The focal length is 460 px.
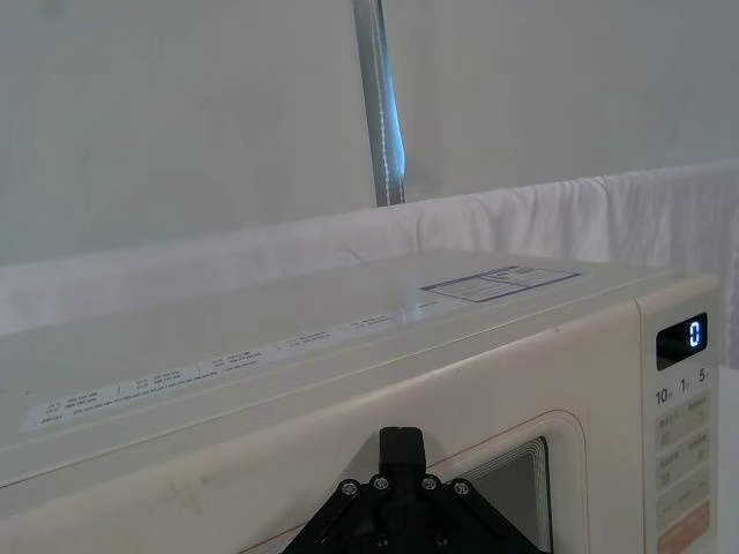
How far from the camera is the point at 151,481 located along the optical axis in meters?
0.15

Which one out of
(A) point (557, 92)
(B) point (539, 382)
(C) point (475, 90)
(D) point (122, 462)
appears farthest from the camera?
(A) point (557, 92)

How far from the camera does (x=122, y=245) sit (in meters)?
0.66

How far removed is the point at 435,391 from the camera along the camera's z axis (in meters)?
0.19

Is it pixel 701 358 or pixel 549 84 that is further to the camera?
pixel 549 84

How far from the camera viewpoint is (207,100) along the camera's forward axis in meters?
0.69

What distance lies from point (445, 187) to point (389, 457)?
2.568 feet

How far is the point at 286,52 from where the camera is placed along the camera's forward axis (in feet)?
2.41

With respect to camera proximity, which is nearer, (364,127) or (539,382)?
(539,382)

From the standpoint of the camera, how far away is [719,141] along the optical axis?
121.8 cm

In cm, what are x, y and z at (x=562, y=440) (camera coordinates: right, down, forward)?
(9.6, 8.2, 22.9)

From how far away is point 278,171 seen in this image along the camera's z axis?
0.75 m

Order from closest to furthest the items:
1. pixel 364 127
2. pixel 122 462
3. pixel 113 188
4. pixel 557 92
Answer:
1. pixel 122 462
2. pixel 113 188
3. pixel 364 127
4. pixel 557 92

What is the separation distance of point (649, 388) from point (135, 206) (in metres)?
0.67

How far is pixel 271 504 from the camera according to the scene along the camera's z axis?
165 millimetres

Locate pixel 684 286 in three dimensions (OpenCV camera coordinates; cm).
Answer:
(18.5, 0.5, 27.0)

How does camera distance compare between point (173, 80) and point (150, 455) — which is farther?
point (173, 80)

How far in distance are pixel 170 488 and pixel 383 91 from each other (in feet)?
2.55

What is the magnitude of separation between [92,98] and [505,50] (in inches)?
28.68

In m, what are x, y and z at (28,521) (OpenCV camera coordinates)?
(-0.107, 0.076, 0.141)

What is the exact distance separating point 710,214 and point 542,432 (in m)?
0.88

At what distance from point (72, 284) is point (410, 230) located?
1.243ft

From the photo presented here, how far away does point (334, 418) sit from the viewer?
17.0cm
